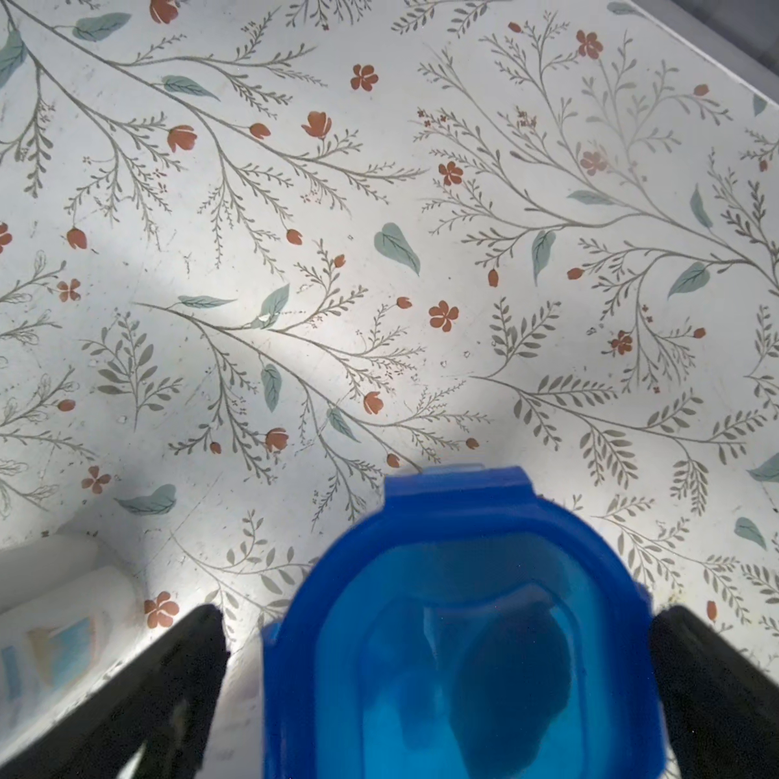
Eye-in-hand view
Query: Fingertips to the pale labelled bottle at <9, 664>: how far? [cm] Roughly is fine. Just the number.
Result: 15
